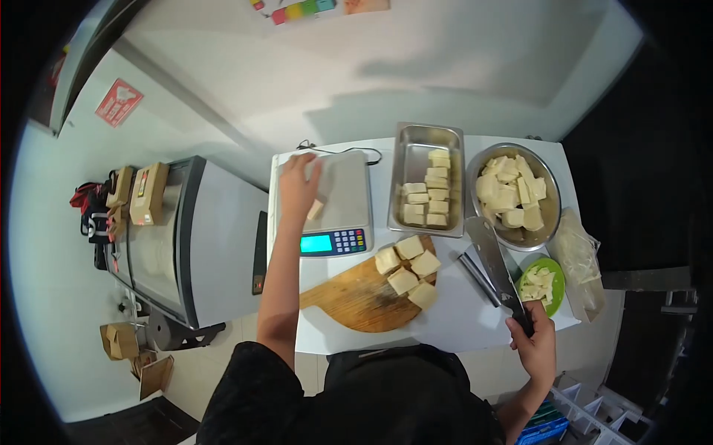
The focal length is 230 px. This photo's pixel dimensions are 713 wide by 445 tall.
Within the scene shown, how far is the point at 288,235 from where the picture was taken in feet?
1.161

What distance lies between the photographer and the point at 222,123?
2.044 feet

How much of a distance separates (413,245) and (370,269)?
4.44 inches

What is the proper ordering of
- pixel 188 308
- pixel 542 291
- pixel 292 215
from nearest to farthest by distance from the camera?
pixel 292 215
pixel 542 291
pixel 188 308

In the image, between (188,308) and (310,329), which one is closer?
(310,329)

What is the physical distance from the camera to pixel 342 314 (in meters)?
0.496

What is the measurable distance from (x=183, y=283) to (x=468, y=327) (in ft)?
3.183

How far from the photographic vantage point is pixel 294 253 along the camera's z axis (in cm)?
36.4

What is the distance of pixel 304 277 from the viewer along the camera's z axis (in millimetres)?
543

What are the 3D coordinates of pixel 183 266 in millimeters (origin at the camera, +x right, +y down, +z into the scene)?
(-635, 113, 639)

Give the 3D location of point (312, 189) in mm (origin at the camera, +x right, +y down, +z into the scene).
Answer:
(-82, -82, 391)

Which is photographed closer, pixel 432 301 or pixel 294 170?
pixel 294 170

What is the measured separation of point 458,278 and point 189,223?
88.9cm

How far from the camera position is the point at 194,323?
678 mm

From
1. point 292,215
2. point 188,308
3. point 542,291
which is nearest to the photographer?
point 292,215

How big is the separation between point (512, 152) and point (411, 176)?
26.3 cm

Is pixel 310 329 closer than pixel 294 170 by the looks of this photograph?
No

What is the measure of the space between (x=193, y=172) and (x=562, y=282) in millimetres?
1215

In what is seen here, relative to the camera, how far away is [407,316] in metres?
0.473

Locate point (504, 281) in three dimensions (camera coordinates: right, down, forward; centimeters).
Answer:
(19.3, 6.2, 25.3)

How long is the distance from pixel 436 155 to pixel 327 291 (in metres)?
0.416

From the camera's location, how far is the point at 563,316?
1.314 ft

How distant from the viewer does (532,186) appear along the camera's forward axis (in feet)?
1.326
